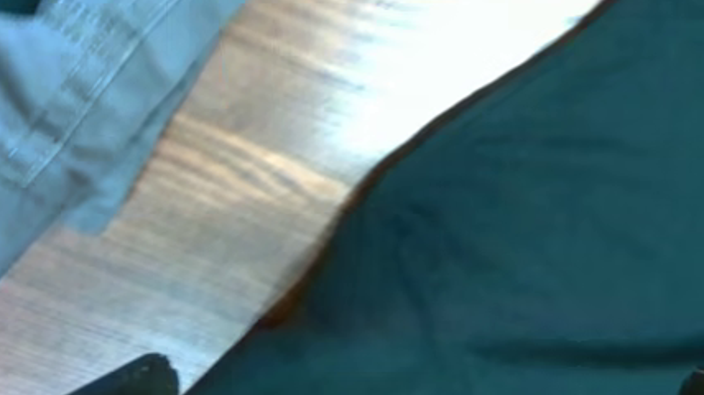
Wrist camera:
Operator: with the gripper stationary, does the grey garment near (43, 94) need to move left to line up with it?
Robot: no
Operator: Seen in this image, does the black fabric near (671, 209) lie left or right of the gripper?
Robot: right
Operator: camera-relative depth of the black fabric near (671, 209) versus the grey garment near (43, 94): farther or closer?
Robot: farther
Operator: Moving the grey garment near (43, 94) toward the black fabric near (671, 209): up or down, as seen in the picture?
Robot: down
